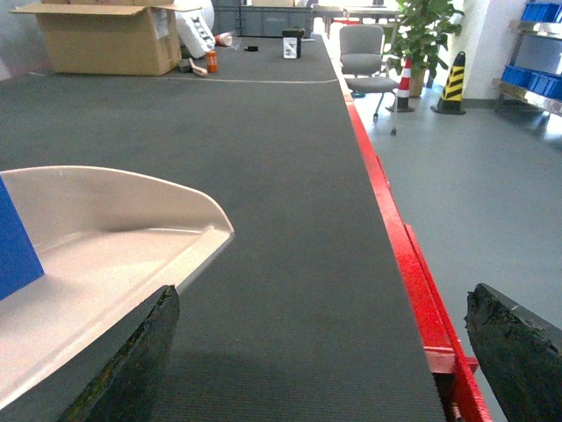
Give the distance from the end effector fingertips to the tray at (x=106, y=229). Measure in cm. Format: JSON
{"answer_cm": 26.3}
